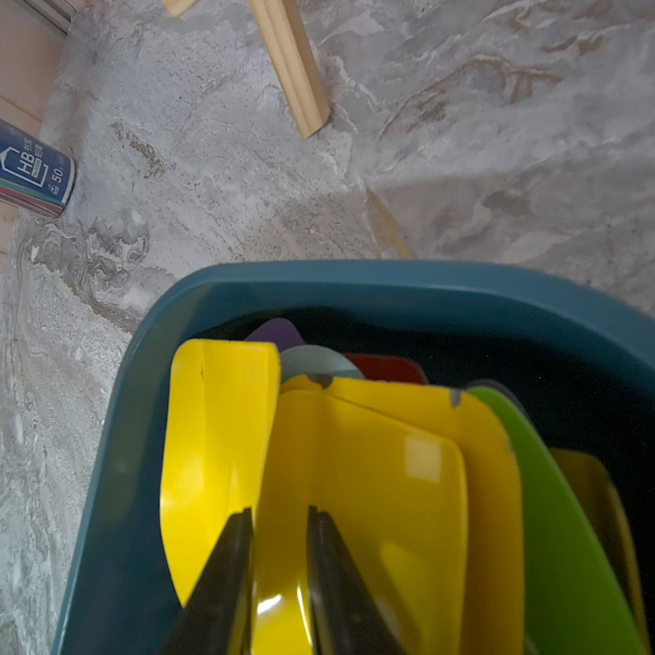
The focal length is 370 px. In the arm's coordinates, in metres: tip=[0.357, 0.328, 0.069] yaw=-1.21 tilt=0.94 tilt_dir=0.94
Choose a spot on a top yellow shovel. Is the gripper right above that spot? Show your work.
Top yellow shovel: pixel (222, 374)
Where the gripper would land: (284, 531)
Gap right in the image ≈ -0.017 m
Gap up in the image ≈ 0.039 m
Image right, in the arm's axes = (cos(yaw), sin(yaw)) = (cos(-1.21), sin(-1.21)) = (0.353, -0.936)
Image up, in the arm's axes = (-sin(yaw), cos(yaw)) = (0.936, 0.353)
Move = gap right × image right + gap up × image up = -0.017 × (0.353, -0.936) + 0.039 × (0.936, 0.353) = (0.031, 0.030) m
Target = tip + move = (0.357, 0.328) + (0.031, 0.030) = (0.388, 0.358) m
Distance to move = √(0.031² + 0.030²) = 0.043 m
Lined up (within 0.02 m)? 0.043 ≥ 0.02, so no
